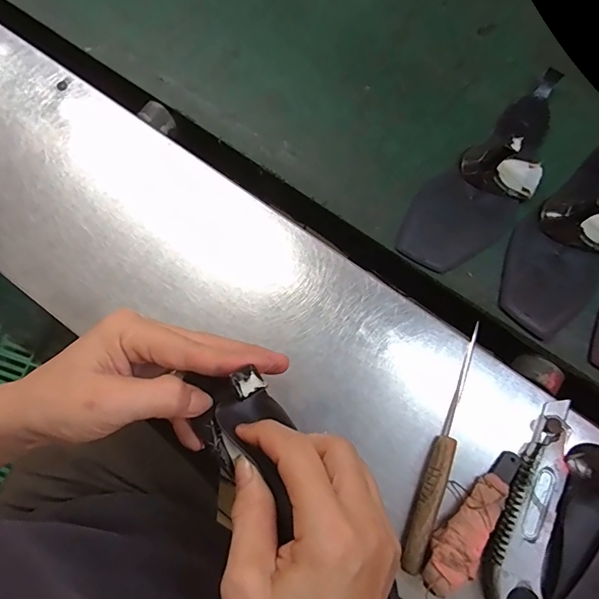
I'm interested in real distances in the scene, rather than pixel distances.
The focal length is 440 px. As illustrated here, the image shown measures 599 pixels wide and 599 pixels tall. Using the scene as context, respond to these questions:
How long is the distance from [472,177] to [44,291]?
417 millimetres

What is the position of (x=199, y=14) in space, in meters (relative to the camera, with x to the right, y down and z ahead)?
(-0.114, -0.325, 0.497)

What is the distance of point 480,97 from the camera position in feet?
1.51

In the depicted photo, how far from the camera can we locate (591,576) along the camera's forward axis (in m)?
0.31

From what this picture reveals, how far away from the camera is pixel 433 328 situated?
14.83 inches

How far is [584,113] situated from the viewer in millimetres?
443

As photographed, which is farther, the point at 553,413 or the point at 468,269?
the point at 468,269

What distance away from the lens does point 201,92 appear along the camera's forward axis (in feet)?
1.55

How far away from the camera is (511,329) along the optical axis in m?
0.39

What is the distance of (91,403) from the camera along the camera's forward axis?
222 millimetres

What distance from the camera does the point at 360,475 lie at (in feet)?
0.76

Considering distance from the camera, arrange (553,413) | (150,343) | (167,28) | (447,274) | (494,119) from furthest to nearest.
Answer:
(167,28) > (494,119) > (447,274) > (553,413) > (150,343)

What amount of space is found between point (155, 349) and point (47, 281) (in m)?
0.22

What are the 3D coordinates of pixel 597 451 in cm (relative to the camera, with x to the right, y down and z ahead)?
(23.5, 12.1, 34.5)

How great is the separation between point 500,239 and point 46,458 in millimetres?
481

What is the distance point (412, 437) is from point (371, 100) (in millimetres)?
344

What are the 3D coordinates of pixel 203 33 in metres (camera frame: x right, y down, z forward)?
(-0.107, -0.299, 0.490)

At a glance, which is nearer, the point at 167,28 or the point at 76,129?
the point at 76,129

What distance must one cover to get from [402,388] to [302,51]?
379 millimetres

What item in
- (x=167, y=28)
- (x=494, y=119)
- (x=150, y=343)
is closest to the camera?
(x=150, y=343)

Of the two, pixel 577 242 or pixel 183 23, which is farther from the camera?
pixel 183 23

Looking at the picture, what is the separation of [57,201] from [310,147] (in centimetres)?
25.3

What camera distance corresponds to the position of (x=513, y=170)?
0.42 metres
